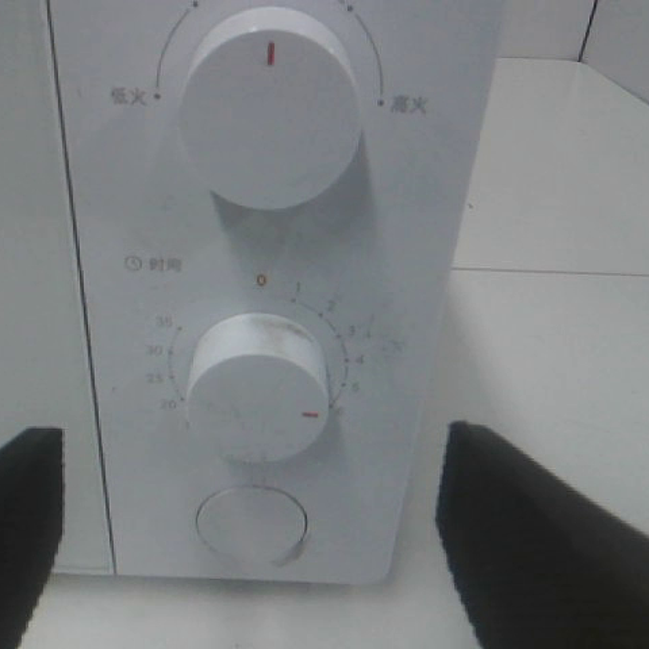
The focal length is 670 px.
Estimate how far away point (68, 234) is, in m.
0.171
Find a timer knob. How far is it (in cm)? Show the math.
Position in the image: (258, 384)
Edges: (258, 314), (258, 463)
Size in pixels = 463 - 314 = 149 px
Real size ≈ 4.2 cm
Depth = focal length × real size / size in pixels = 670 × 4.2 / 149 = 18.9 cm
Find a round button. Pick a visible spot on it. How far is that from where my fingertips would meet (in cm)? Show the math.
Where the fingertips would meet: at (253, 473), depth ≈ 12.0 cm
Round button: at (252, 525), depth ≈ 22.4 cm
Ahead = object depth - fingertip depth = 22.4 - 12.0 = 10.4 cm
Right of the fingertips ≈ 0.0 cm
Down from the fingertips ≈ 4.4 cm
Total distance = √(ahead² + right² + down²) = √(10.4² + 0.0² + 4.4²) = 11.3 cm
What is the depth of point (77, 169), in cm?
16.2
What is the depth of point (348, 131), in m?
0.138
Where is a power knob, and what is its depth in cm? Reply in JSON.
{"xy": [269, 106], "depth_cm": 13.6}
